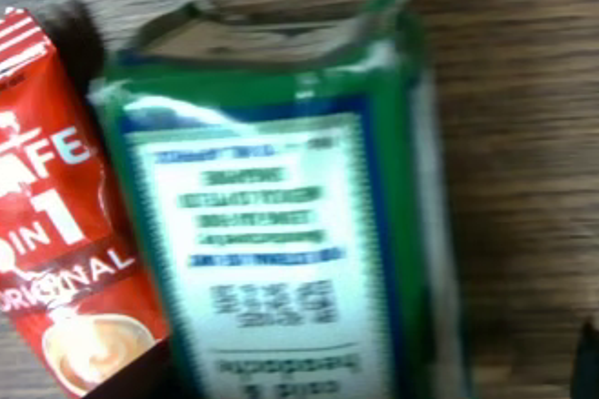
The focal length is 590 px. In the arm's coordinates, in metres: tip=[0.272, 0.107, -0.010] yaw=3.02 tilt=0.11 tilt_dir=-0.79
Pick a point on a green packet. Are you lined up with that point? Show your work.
Green packet: pixel (268, 117)
Spot straight below the gripper: (388, 357)
Gap right in the picture: about -0.011 m
Gap up in the picture: about 0.047 m
Picture right, in the arm's axes = (cos(yaw), sin(yaw)) = (cos(3.02), sin(3.02)) = (-0.993, 0.121)
Picture up, in the arm's axes = (-sin(yaw), cos(yaw)) = (-0.121, -0.993)
Move = gap right * picture right + gap up * picture up = -0.011 * (-0.993, 0.121) + 0.047 * (-0.121, -0.993) = (0.005, -0.048) m
New position = tip + move = (0.272, 0.107) + (0.005, -0.048) = (0.277, 0.059) m
Length of the move = sqrt(0.005^2 + (-0.048)^2) = 0.048 m
Lined up (within 0.02 m)? 0.048 >= 0.02, so no
